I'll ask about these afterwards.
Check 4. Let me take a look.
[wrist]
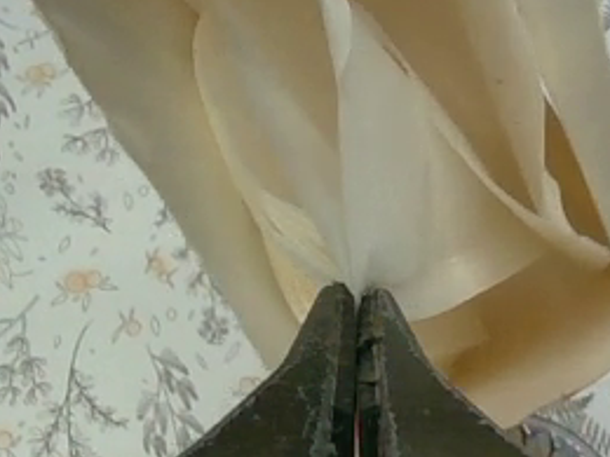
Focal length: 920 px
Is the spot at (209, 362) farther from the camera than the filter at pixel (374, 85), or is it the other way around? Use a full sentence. Depth comparison of the spot at (209, 362) and the filter at pixel (374, 85): the farther is the spot at (209, 362).
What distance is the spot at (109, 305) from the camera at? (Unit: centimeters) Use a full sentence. In camera coordinates, the spot at (109, 305) has a depth of 53.5 cm.
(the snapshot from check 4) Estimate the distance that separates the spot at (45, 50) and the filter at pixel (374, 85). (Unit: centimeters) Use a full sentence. From the spot at (45, 50) to the filter at pixel (374, 85) it is 47.8 cm.
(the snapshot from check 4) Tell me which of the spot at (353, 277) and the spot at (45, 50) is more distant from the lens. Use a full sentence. As for the spot at (353, 277) and the spot at (45, 50), the farther away is the spot at (45, 50).
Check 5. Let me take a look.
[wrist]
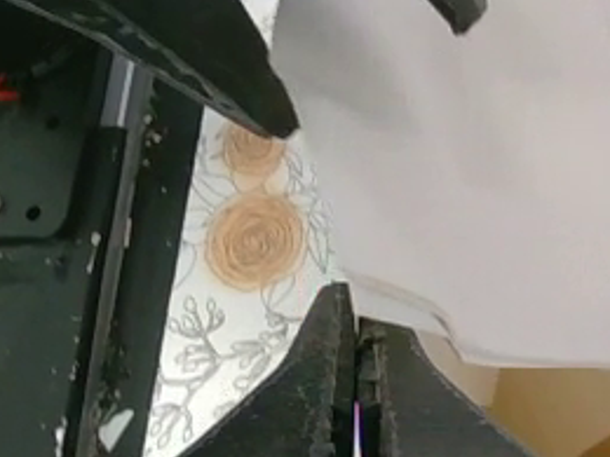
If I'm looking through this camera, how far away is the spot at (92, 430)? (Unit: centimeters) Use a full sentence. The distance from the camera to the spot at (92, 430) is 35.1 cm.
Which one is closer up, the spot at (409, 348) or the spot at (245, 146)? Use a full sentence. The nearer to the camera, of the spot at (409, 348) and the spot at (245, 146), is the spot at (409, 348).
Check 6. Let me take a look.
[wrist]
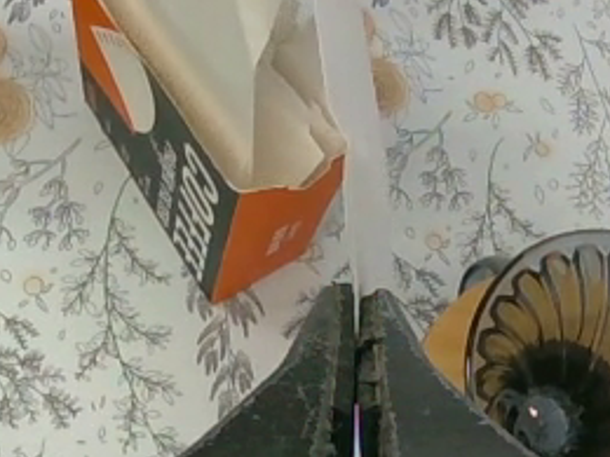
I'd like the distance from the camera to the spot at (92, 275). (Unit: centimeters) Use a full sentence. Relative to the camera, the spot at (92, 275) sits at a depth of 45.4 cm.
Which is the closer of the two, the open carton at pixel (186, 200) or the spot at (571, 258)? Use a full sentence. Between the open carton at pixel (186, 200) and the spot at (571, 258), the one that comes first in depth is the spot at (571, 258).
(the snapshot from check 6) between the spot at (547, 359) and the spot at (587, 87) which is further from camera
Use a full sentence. Comparing how far the spot at (547, 359) and the spot at (587, 87) are from the camera, the farther is the spot at (587, 87).
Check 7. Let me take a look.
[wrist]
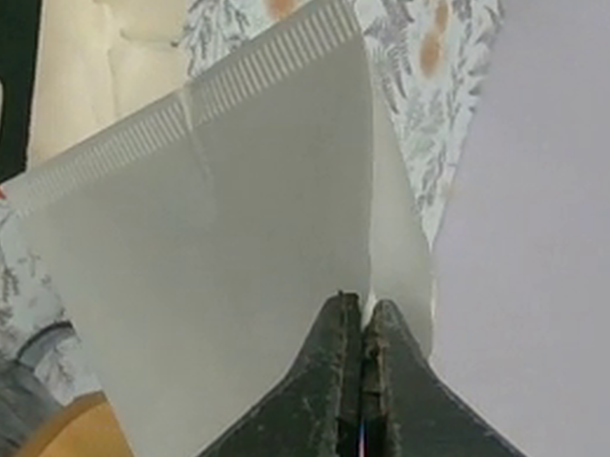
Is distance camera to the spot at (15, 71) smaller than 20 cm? no
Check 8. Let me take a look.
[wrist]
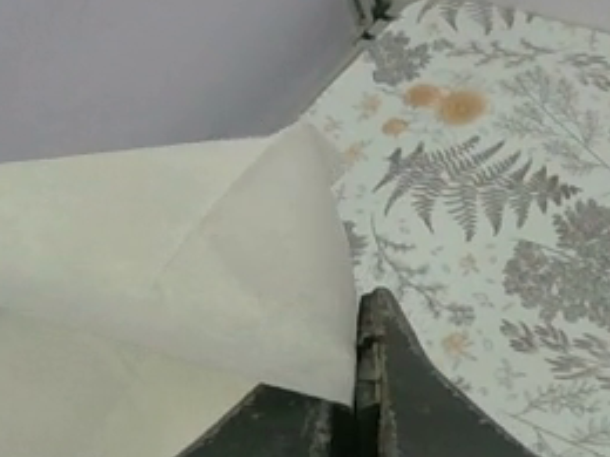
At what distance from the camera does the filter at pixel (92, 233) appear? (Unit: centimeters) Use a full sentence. Along the camera's viewing axis, the filter at pixel (92, 233) is 14.4 cm out.
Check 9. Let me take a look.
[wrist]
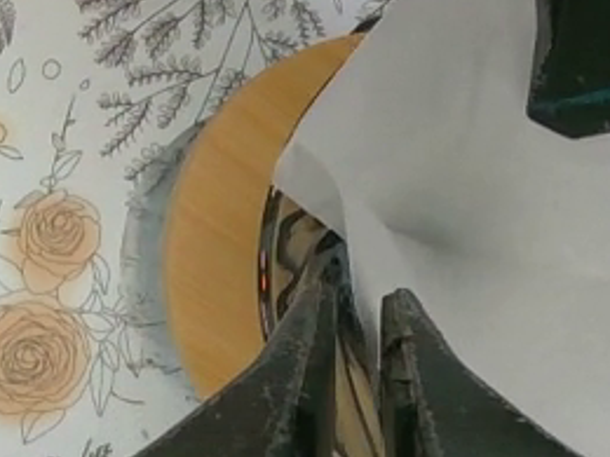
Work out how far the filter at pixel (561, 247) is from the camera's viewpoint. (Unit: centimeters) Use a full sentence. The filter at pixel (561, 247) has a depth from the camera of 18.2 cm.
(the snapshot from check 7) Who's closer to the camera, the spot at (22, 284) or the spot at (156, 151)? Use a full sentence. In the comparison between the spot at (22, 284) and the spot at (156, 151), the closer to the camera is the spot at (156, 151).
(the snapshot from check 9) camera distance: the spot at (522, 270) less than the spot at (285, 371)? no
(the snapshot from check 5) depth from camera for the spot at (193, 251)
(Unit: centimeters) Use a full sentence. The depth of the spot at (193, 251) is 35.7 cm.
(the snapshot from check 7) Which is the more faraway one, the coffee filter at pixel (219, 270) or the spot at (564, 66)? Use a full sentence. As for the coffee filter at pixel (219, 270) and the spot at (564, 66), the farther away is the spot at (564, 66).
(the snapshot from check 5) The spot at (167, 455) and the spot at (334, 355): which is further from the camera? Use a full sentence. Of the spot at (167, 455) and the spot at (334, 355), the more remote from the camera is the spot at (167, 455).
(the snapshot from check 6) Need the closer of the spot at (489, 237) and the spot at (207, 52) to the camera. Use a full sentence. Comparing the spot at (489, 237) with the spot at (207, 52), the nearer to the camera is the spot at (207, 52).
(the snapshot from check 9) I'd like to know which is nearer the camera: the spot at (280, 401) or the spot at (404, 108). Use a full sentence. Measured from the camera, the closer of the spot at (280, 401) and the spot at (404, 108) is the spot at (280, 401).
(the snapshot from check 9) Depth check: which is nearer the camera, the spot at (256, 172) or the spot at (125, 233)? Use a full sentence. Checking the spot at (256, 172) against the spot at (125, 233), the one with less depth is the spot at (256, 172).
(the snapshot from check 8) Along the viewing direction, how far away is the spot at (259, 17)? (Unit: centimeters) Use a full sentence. The camera's distance to the spot at (259, 17) comes out to 81.2 cm.
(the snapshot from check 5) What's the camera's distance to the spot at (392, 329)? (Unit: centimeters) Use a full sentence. The distance between the lens and the spot at (392, 329) is 12.6 cm.
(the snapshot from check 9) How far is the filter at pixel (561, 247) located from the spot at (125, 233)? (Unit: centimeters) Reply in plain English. Straight-line distance, the filter at pixel (561, 247) to the spot at (125, 233): 17.7 cm.
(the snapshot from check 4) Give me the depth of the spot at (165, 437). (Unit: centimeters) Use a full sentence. The range from the camera to the spot at (165, 437) is 51.5 cm.
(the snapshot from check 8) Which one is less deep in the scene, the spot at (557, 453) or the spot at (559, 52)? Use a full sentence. Of the two, the spot at (557, 453) and the spot at (559, 52), the one nearest the camera is the spot at (557, 453).
